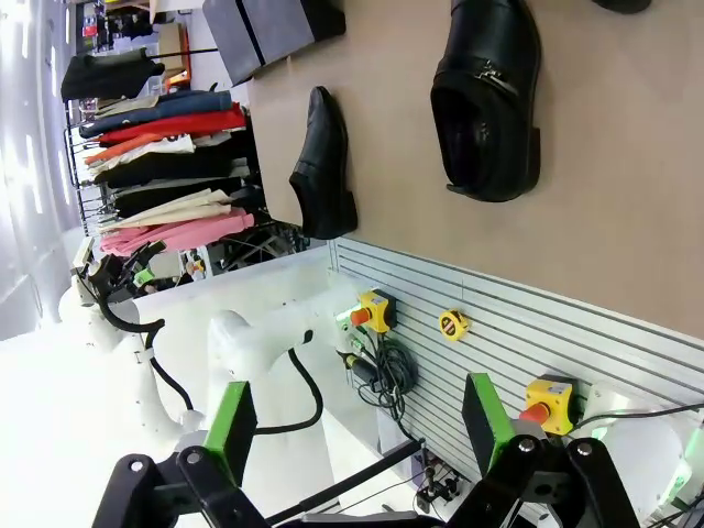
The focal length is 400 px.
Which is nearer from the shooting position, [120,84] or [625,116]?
[625,116]

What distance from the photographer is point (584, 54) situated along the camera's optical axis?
0.29 meters

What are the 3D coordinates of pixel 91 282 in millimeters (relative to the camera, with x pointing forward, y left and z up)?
(694, 531, -20)

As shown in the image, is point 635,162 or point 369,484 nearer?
point 635,162

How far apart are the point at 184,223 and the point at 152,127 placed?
0.50m

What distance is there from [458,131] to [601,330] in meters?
0.36

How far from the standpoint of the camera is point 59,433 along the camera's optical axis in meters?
1.52

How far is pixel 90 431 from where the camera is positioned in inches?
63.44

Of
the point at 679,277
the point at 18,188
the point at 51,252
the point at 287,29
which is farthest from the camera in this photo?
the point at 51,252

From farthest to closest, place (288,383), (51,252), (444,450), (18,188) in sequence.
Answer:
(51,252) > (18,188) > (288,383) > (444,450)

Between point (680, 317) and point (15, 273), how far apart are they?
14.665 ft

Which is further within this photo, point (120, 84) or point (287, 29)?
point (120, 84)

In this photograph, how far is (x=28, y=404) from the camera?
56.29 inches

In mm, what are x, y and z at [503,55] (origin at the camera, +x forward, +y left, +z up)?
(316, -142, 203)

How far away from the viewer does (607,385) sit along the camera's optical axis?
0.50 m

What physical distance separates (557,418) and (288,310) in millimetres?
680

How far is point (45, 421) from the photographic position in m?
1.48

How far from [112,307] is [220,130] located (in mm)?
1295

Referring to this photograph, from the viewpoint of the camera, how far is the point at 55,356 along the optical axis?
152.3 cm

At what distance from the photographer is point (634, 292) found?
12.67 inches

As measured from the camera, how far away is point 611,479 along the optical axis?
0.258 feet

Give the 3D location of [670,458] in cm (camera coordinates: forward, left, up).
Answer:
(37.8, -44.3, -25.9)

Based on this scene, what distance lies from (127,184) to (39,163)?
389.8cm
